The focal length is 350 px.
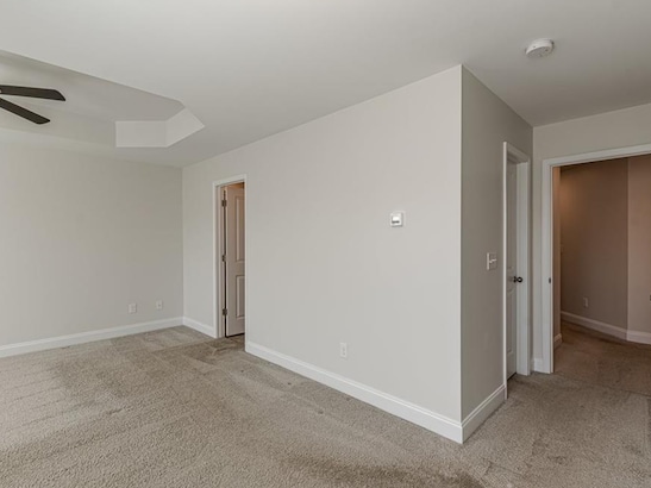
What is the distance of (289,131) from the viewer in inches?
136

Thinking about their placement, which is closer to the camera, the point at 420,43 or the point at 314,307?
the point at 420,43

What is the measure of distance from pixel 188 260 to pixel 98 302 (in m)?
1.26

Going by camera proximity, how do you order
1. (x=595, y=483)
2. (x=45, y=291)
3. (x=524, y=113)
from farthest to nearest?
(x=45, y=291), (x=524, y=113), (x=595, y=483)

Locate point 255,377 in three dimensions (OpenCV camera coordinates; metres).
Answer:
(-0.66, 1.26, 3.28)

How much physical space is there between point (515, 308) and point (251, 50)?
126 inches

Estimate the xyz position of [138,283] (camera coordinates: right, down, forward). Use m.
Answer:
(-2.61, 0.55, 4.82)

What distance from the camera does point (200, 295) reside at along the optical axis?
4.93 meters

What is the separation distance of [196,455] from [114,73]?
2.49 meters

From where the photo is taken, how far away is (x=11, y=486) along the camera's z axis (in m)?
1.84

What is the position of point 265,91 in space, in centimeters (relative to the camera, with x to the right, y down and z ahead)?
(-44, -114, 259)

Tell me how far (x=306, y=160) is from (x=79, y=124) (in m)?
2.59

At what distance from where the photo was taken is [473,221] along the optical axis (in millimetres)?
2416

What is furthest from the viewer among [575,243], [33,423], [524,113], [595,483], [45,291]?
[575,243]

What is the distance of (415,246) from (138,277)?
158 inches

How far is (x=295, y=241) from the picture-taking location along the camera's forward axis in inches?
135

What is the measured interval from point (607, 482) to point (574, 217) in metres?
4.49

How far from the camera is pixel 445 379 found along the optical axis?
236cm

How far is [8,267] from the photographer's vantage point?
152 inches

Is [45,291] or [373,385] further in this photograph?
[45,291]

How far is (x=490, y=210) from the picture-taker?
266cm

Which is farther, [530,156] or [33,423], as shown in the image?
[530,156]

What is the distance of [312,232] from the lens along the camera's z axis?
3260 mm
